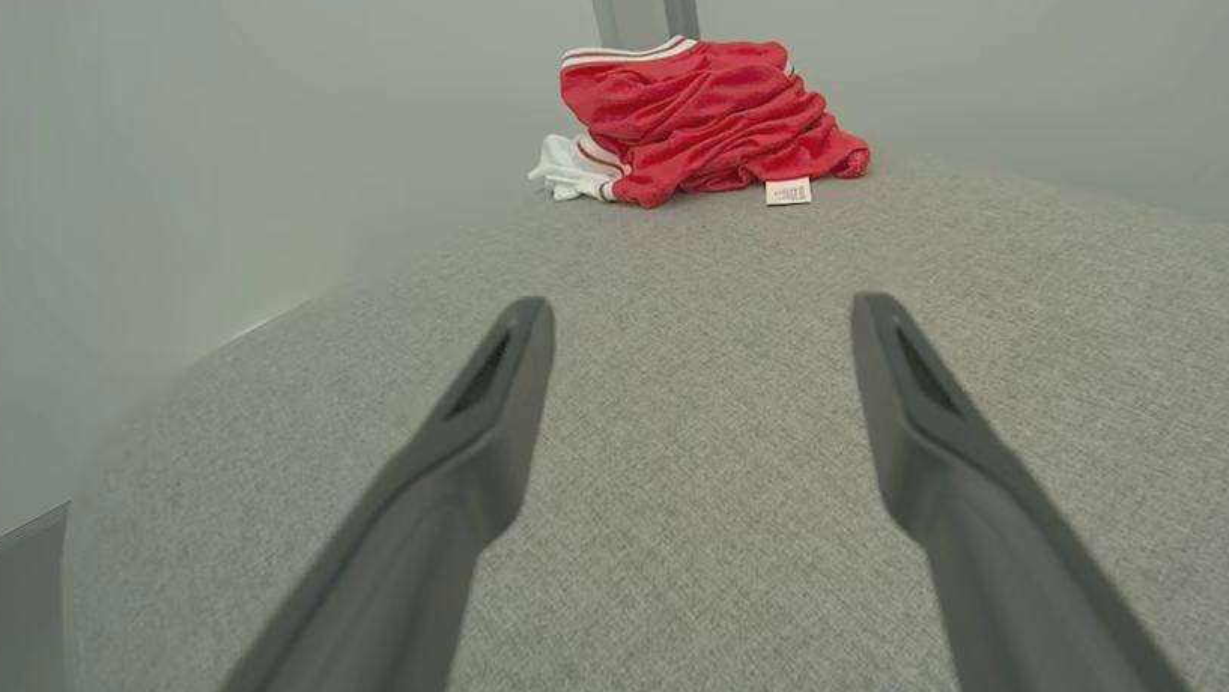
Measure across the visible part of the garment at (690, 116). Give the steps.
Actual span ≈ 15.6 cm
Edges: (589, 131), (822, 97)
Apparent span = √((822 − 589)² + (131 − 97)²) = 235 px
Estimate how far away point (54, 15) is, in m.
0.624
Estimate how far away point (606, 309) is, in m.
0.359
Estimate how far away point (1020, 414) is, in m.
0.252
